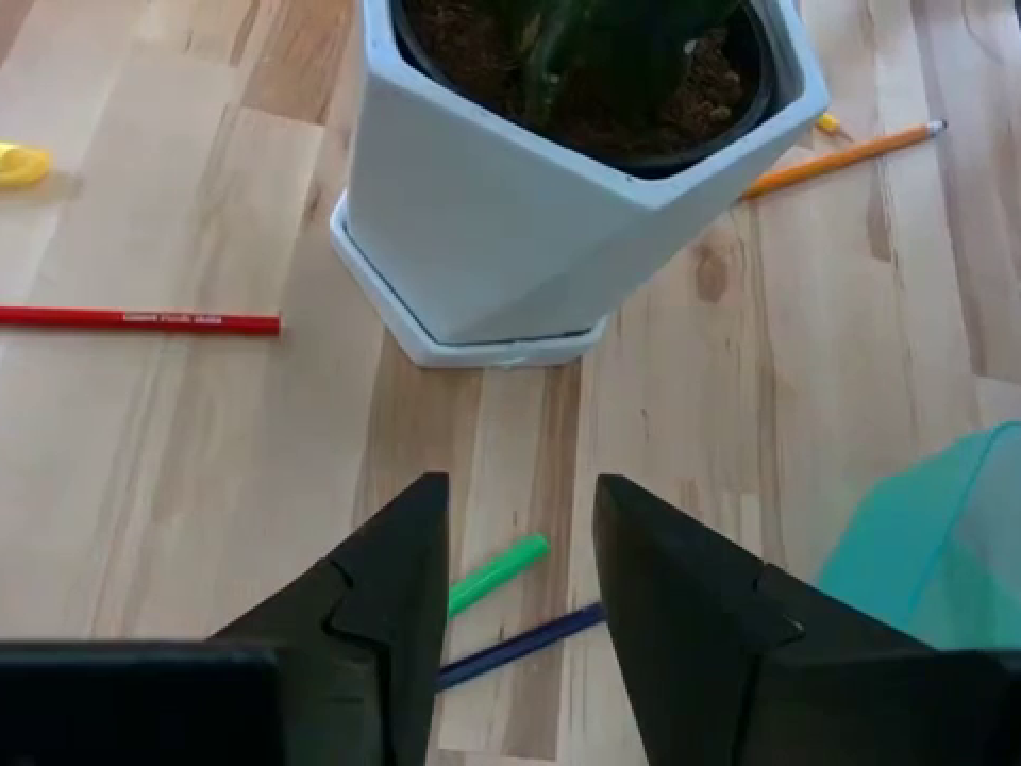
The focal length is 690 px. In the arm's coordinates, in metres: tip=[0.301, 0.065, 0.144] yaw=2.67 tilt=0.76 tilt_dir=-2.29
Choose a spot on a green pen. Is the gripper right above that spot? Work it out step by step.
Green pen: pixel (494, 575)
Where the gripper would land: (402, 600)
Gap right in the image ≈ 0.034 m
Gap up in the image ≈ 0.010 m
Image right, in the arm's axes = (cos(yaw), sin(yaw)) = (cos(2.67), sin(2.67)) = (-0.891, 0.454)
Image up, in the arm's axes = (-sin(yaw), cos(yaw)) = (-0.454, -0.891)
Move = gap right × image right + gap up × image up = 0.034 × (-0.891, 0.454) + 0.010 × (-0.454, -0.891) = (-0.035, 0.007) m
Target = tip + move = (0.301, 0.065) + (-0.035, 0.007) = (0.266, 0.072) m
Distance to move = √((-0.035)² + 0.007²) = 0.036 m
Lined up (within 0.02 m)? 0.036 ≥ 0.02, so no
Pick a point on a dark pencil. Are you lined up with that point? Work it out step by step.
Dark pencil: pixel (520, 643)
Where the gripper would land: (402, 600)
Gap right in the image ≈ 0.044 m
Gap up in the image ≈ -0.014 m
Image right, in the arm's axes = (cos(yaw), sin(yaw)) = (cos(2.67), sin(2.67)) = (-0.891, 0.454)
Image up, in the arm's axes = (-sin(yaw), cos(yaw)) = (-0.454, -0.891)
Move = gap right × image right + gap up × image up = 0.044 × (-0.891, 0.454) + (-0.014) × (-0.454, -0.891) = (-0.033, 0.032) m
Target = tip + move = (0.301, 0.065) + (-0.033, 0.032) = (0.268, 0.097) m
Distance to move = √((-0.033)² + 0.032²) = 0.046 m
Lined up (within 0.02 m)? 0.046 ≥ 0.02, so no
